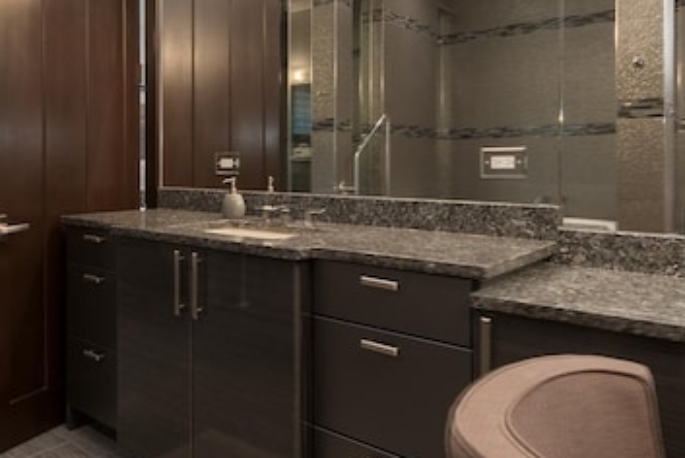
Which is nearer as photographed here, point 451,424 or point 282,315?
point 451,424

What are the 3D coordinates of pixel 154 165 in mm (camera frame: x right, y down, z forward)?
(-941, -314, 2715)

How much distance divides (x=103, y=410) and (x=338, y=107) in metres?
1.53

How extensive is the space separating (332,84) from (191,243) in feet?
2.82

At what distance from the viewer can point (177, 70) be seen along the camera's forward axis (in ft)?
8.55

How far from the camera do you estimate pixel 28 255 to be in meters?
2.20

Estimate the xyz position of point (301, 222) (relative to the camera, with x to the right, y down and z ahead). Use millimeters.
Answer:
(-167, -30, 2211)

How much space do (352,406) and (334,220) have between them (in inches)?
31.4

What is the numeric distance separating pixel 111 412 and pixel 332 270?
1.26m

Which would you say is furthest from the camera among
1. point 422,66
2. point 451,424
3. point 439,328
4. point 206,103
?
point 206,103

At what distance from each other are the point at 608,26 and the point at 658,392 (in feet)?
3.27

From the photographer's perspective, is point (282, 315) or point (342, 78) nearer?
point (282, 315)

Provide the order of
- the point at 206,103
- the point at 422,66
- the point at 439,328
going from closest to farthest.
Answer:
the point at 439,328 → the point at 422,66 → the point at 206,103

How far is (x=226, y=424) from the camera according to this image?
5.77 ft

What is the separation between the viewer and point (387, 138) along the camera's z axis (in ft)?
6.84

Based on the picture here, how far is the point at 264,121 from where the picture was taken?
236 centimetres

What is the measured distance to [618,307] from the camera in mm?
1288

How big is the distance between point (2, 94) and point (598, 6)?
205 cm

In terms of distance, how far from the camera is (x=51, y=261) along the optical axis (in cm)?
231

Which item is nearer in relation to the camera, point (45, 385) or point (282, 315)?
point (282, 315)

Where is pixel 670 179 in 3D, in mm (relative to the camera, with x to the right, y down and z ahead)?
(837, -139, 1668)

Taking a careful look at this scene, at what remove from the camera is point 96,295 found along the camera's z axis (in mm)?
2218

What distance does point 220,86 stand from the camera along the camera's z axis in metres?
2.51
